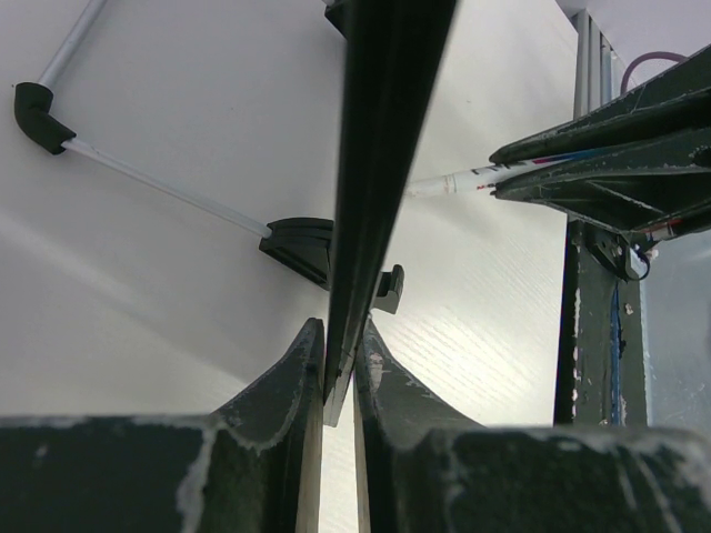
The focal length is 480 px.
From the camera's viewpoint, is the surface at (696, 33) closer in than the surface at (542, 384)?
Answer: No
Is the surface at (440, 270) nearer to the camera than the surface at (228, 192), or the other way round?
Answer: The surface at (228, 192)
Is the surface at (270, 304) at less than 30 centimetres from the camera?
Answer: Yes
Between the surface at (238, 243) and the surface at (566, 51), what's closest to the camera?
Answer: The surface at (238, 243)
